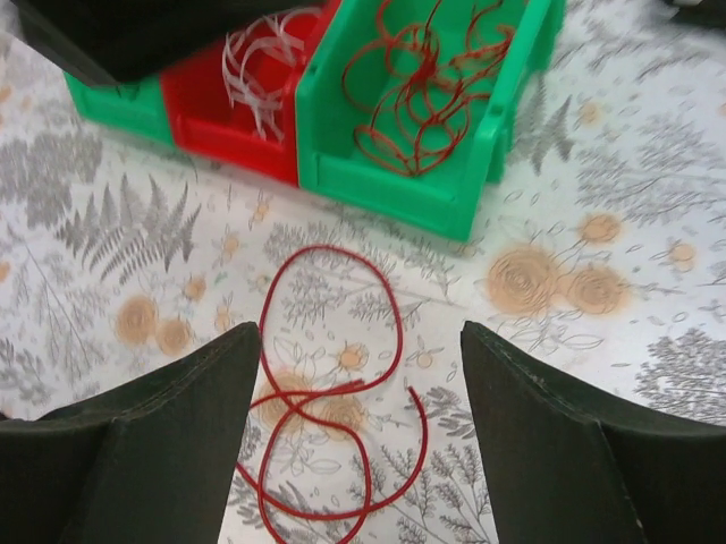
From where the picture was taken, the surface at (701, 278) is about 24.5 cm away.
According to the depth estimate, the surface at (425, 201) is 26.1 cm from the camera.
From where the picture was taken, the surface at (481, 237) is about 28.8 cm away.
